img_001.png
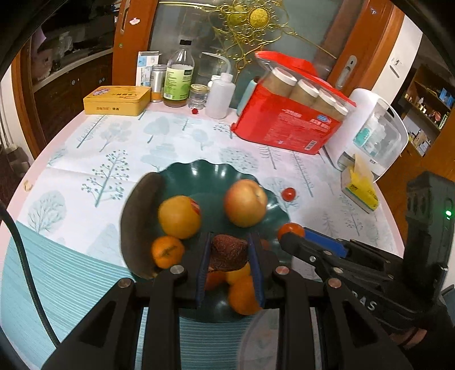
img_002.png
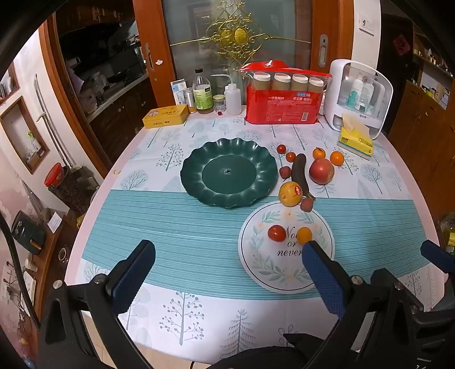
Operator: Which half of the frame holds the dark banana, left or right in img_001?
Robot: left
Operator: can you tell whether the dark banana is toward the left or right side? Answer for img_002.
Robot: right
